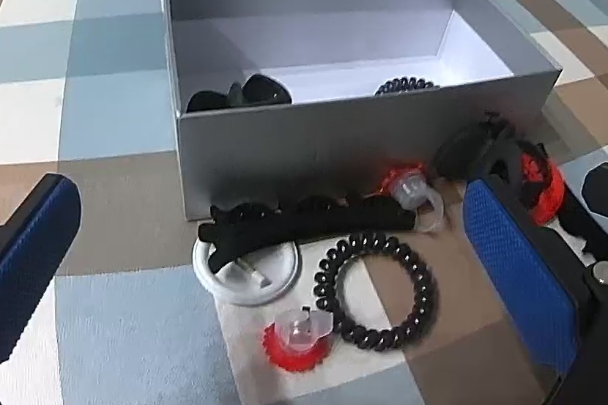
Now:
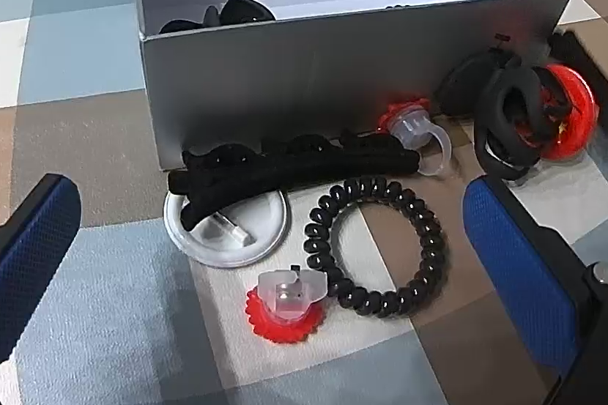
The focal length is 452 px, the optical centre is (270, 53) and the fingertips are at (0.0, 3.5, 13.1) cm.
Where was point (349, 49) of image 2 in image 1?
[356, 129]
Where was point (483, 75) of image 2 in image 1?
[475, 146]
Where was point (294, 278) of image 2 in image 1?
[305, 317]
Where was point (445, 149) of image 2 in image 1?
[437, 209]
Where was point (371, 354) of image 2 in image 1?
[369, 381]
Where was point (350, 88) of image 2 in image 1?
[356, 156]
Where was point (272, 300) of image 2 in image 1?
[285, 335]
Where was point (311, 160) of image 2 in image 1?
[320, 217]
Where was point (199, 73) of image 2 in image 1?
[226, 144]
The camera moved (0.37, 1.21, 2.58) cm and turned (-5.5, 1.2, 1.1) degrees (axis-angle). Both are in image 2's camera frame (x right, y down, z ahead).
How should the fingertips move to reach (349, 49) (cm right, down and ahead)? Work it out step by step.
Same point in image 1: (356, 129)
Lens distortion: small
Corrected for the turn = (356, 129) rotated by (5.5, -1.2, -1.1) degrees = (346, 83)
Disparity in y = 83 - 49 = 34 px
Pixels from centre = 83 - 53 = 30 px
Depth = (focal length · move down - pixels from centre · move ahead) / disparity = (452 · 1.21 - 30 · 2.58) / 34 = (546.92 - 77.4) / 34 = 469.52 / 34 = 13.8 cm
Right of the camera = (x - centre x) · depth / focal length = (349 - 270) · 13.8 / 452 = 2.4 cm
Down from the camera = (y - centre y) · depth / focal length = (49 - 53) · 13.8 / 452 = -0.1 cm
From the fingertips = (right, down, depth) - fingertips = (2.4, -0.1, 13.8) - (0.0, 3.5, 13.1) = (2.4, -3.6, 0.7) cm
If I closed now, would that point be between the fingertips? no
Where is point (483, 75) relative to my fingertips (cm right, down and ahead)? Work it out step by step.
Same point in image 1: (475, 146)
Lens distortion: too large to triangulate
Estimated depth ≈ 16.8 cm
Right of the camera ≈ 8.6 cm
Down from the camera ≈ 0.9 cm
From the fingertips = (right, down, depth) - fingertips = (8.6, 0.9, 16.8) - (0.0, 3.5, 13.1) = (8.6, -2.6, 3.7) cm
If I closed now, would that point be between the fingertips? no
